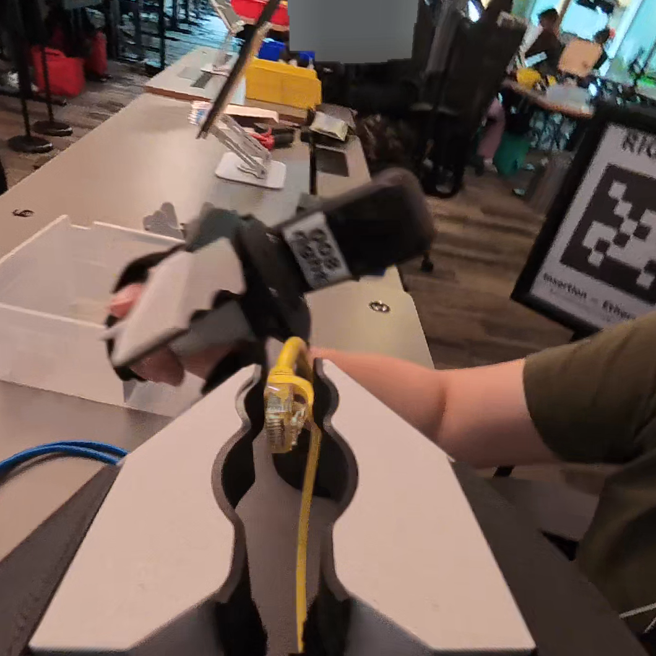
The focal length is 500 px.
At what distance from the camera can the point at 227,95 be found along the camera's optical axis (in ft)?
3.569

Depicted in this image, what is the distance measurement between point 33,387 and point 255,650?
13.67 inches

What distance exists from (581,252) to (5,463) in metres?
0.829

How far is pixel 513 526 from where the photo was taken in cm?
7.9

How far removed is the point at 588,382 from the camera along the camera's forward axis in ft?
1.359

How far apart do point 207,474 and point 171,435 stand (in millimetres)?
16

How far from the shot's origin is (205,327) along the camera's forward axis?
260 millimetres

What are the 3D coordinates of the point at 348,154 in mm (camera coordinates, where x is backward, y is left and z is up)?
(-1720, -53, 530)

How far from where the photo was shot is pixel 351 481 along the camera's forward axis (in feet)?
0.289

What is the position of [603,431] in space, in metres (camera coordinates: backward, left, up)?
(-0.411, -0.219, -0.087)

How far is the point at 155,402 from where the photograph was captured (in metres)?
0.488

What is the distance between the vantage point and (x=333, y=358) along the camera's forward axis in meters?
0.442

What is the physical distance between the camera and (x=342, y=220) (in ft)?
0.920

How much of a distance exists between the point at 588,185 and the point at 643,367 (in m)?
0.496

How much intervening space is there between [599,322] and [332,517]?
61.6cm

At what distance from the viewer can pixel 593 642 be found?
6.1 centimetres

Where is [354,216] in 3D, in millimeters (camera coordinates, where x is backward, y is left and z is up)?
(-276, -12, 55)
